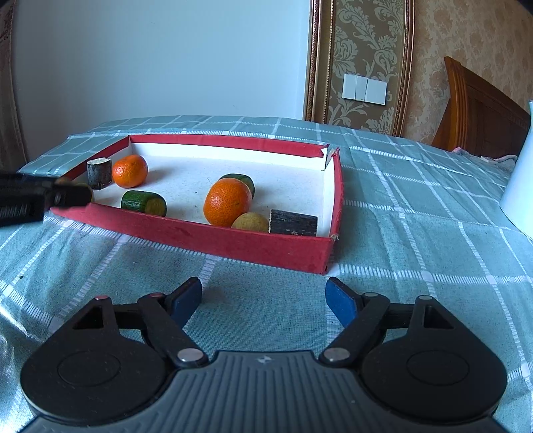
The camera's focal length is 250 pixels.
Hit the green cucumber chunk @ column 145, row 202 from its right side, as seen in the image: would it move toward the picture's middle? Answer in JSON.
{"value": "no"}
If a robot that mixes up left and right were told to grab the one on the left in this view, which of the green cucumber chunk or the mandarin @ column 228, row 199 would it grab? Answer in JSON.
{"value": "the mandarin"}
